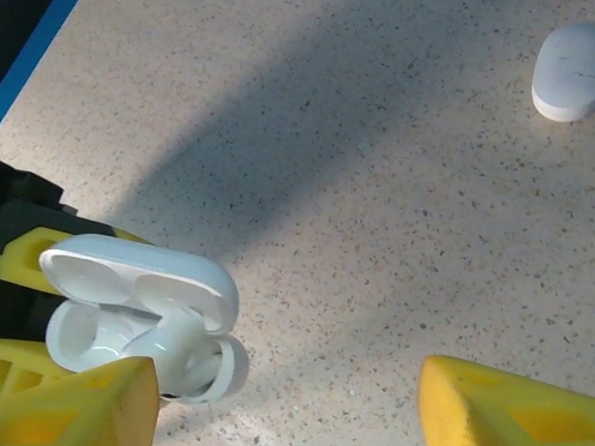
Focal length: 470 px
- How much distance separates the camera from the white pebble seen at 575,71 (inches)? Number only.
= 11.0
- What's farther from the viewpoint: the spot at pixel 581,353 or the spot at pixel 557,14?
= spot at pixel 557,14
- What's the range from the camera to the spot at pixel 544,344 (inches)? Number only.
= 10.7
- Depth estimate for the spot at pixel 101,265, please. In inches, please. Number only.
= 5.0
